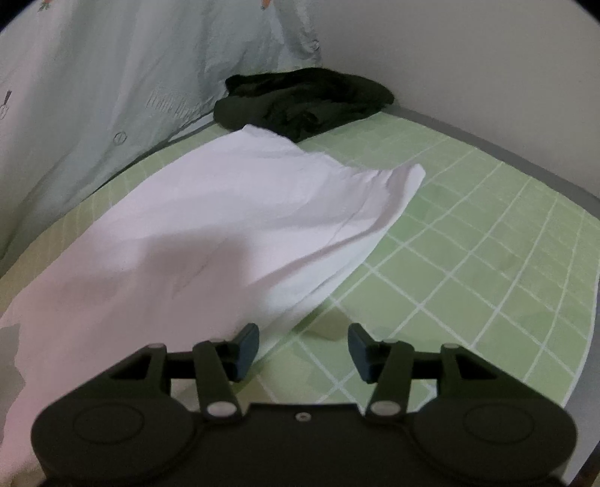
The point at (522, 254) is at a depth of 199 millimetres.
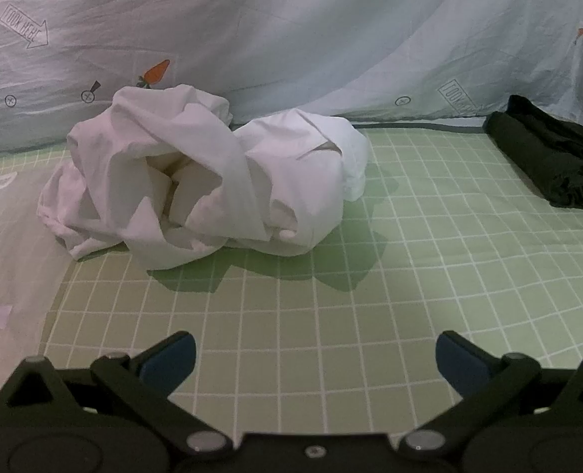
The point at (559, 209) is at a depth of 462 millimetres.
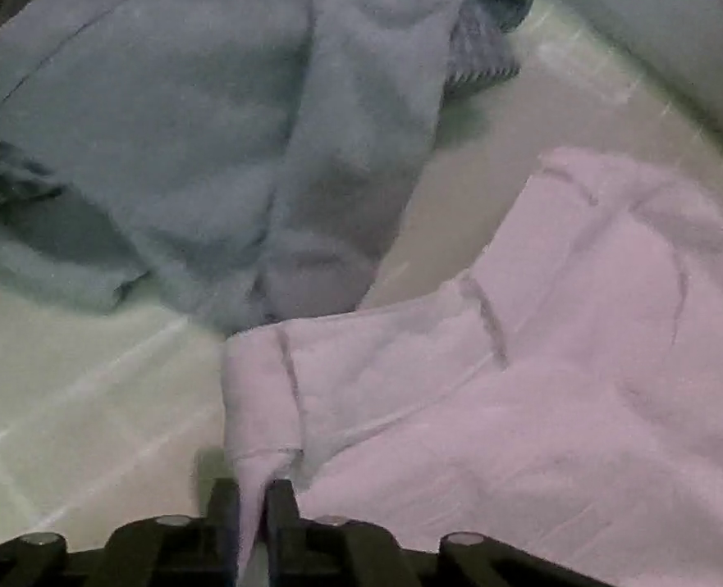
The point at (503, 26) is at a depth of 422 millimetres.
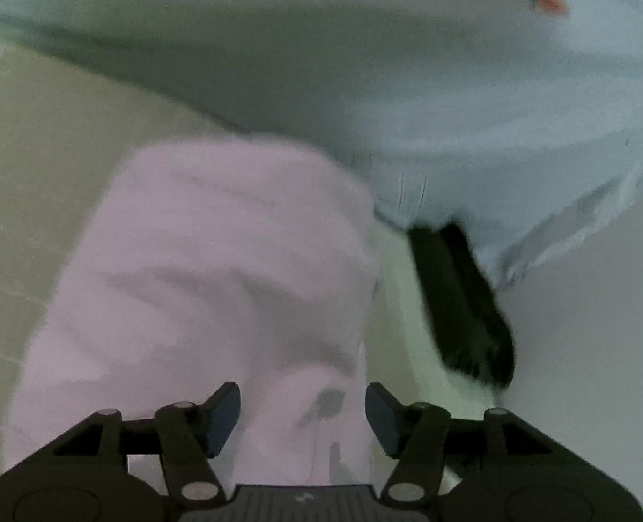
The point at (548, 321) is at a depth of 603 millimetres.
